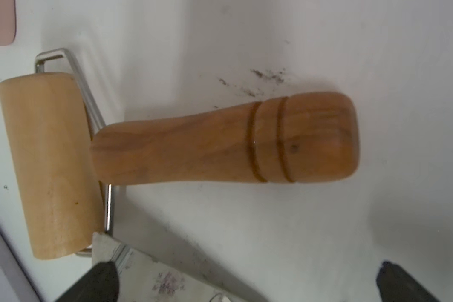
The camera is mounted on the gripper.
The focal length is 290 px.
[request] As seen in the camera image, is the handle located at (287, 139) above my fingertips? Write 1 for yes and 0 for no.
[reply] 1
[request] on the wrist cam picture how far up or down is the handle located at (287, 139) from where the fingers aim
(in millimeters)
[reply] up 40
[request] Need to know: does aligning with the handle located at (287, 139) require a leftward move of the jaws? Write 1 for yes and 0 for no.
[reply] 0
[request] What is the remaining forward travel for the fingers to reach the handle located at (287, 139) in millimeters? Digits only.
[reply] 18
